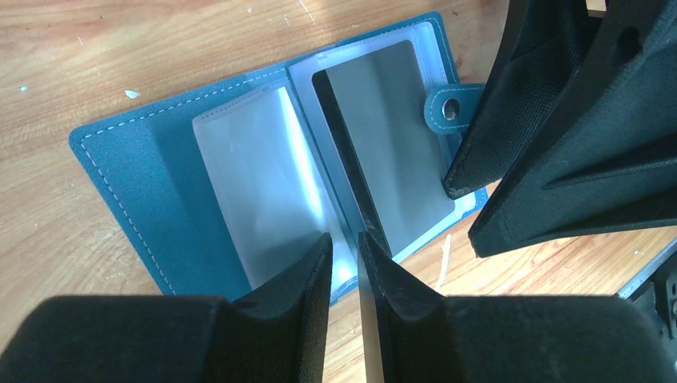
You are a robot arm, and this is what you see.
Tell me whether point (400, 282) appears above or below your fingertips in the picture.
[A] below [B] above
A
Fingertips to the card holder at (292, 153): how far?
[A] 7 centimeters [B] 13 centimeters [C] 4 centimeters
C
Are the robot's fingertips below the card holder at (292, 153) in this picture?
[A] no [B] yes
B
